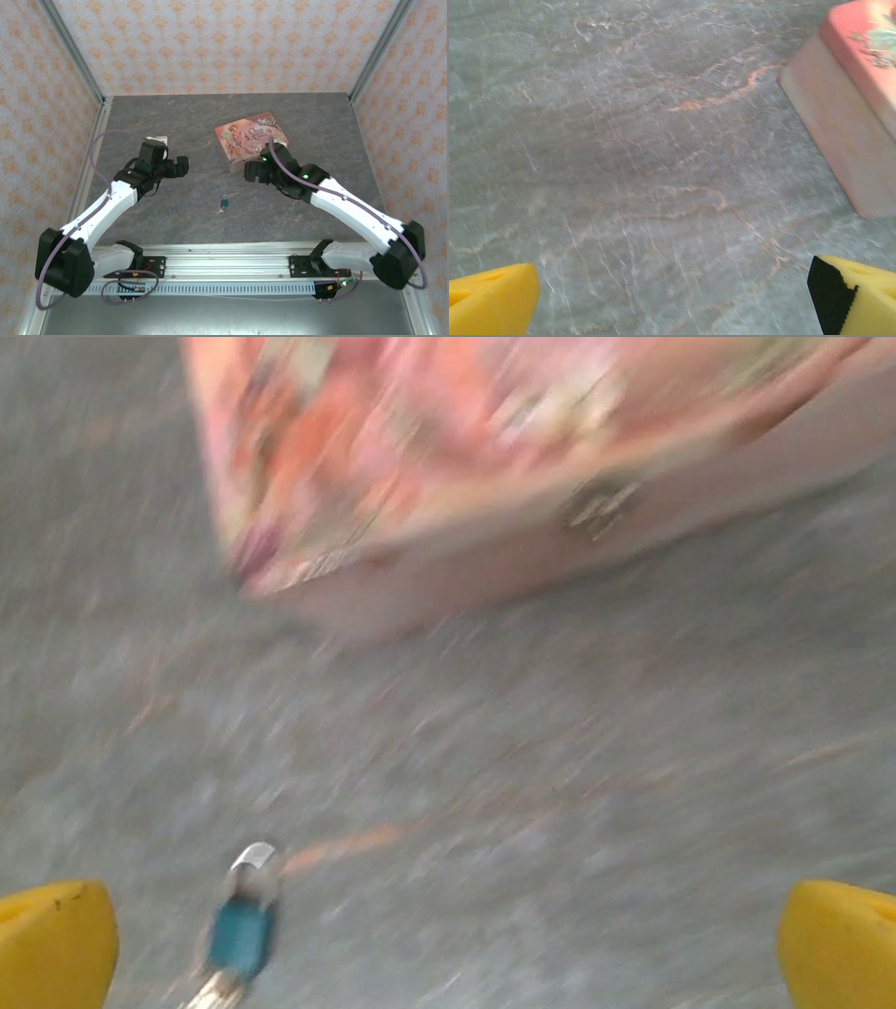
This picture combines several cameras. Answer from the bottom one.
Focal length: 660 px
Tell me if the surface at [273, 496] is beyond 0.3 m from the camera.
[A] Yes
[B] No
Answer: [B]
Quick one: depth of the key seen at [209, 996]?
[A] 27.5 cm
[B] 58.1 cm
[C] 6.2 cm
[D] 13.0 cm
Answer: [A]
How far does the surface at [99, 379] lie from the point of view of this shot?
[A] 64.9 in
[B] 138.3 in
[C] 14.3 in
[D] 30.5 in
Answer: [C]
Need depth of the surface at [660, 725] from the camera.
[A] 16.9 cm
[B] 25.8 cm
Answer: [B]
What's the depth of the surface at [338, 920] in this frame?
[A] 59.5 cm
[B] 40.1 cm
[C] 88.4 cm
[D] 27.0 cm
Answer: [D]
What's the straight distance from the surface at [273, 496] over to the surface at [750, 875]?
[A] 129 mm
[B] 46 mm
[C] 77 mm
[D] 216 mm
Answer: [D]
